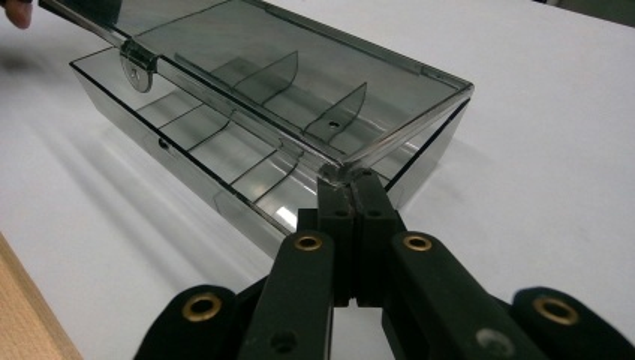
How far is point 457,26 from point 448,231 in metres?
0.247

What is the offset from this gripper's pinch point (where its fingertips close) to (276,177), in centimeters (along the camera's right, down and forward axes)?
(-3.2, -1.0, 7.5)

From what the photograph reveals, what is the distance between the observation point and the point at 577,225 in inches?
6.78

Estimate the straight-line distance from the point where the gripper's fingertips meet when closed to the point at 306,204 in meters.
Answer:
0.065

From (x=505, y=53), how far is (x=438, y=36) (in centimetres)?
6.1

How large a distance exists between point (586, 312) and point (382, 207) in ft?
0.140

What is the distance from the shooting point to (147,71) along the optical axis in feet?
0.550

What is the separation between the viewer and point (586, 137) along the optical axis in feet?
0.717

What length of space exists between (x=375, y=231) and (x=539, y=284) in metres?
0.121

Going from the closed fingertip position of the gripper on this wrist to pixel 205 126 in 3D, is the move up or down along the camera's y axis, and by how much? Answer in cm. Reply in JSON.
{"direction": "up", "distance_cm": 4.3}

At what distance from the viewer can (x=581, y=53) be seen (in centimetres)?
29.3

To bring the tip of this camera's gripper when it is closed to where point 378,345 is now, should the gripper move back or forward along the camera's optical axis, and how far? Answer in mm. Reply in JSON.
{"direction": "forward", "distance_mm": 20}

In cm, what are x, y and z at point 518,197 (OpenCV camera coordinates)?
(11.5, 0.9, 18.3)

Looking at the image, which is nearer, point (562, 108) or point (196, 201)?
point (196, 201)

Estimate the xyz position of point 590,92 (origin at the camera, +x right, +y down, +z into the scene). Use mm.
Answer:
(216, -70, 254)

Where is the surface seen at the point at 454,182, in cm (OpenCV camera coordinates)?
(8.1, 0.1, 18.9)

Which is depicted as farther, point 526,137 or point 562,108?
point 562,108

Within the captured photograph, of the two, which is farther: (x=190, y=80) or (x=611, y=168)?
(x=611, y=168)

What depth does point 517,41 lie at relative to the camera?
0.305 m

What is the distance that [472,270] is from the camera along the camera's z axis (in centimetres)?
15.4

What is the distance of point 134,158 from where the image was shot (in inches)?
7.61

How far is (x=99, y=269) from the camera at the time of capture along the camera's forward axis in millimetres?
149

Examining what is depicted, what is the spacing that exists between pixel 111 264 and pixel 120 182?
51mm

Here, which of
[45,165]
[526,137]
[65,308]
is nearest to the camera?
[65,308]

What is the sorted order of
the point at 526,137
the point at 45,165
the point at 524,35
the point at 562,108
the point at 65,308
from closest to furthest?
the point at 65,308 → the point at 45,165 → the point at 526,137 → the point at 562,108 → the point at 524,35

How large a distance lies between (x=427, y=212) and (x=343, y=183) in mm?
94

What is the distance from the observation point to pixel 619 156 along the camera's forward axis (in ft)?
0.681
